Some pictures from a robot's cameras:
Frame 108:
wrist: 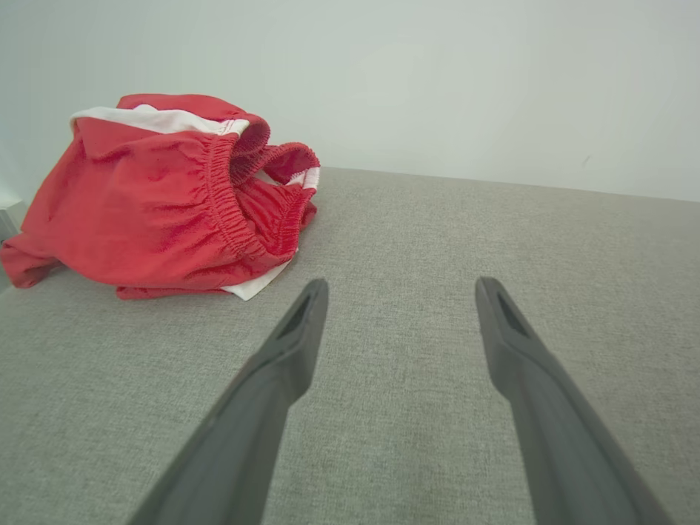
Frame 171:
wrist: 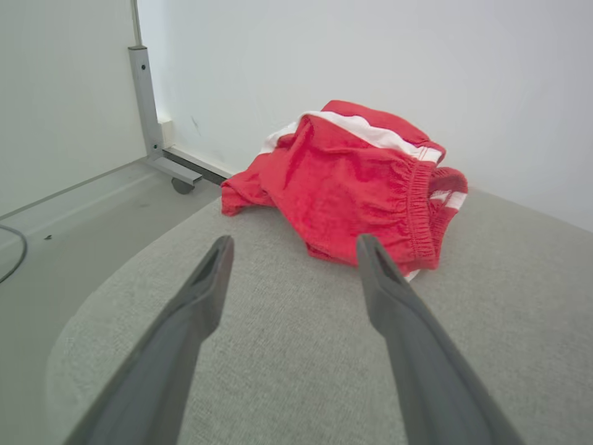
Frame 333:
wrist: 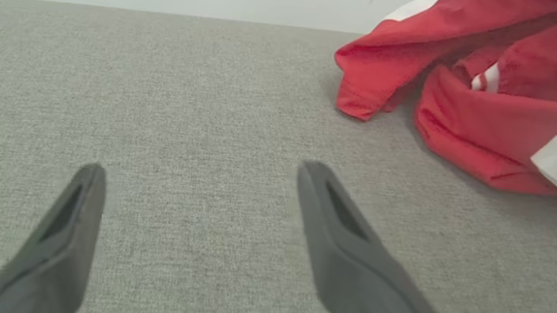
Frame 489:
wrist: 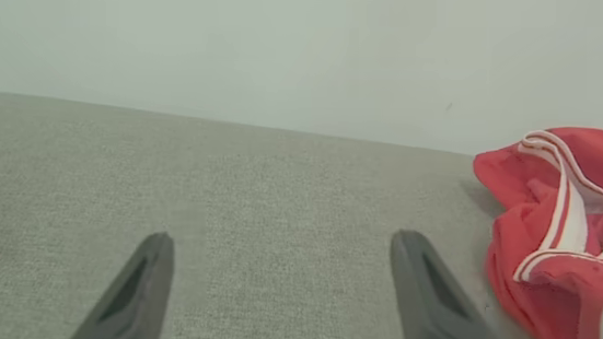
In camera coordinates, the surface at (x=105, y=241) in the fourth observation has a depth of twenty-eight centimetres.
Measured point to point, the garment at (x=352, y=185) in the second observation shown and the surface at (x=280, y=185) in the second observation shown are seven centimetres apart.
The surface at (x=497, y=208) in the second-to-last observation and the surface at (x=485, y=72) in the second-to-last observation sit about eight centimetres from each other.
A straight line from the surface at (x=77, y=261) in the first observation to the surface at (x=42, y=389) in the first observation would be eight centimetres long.
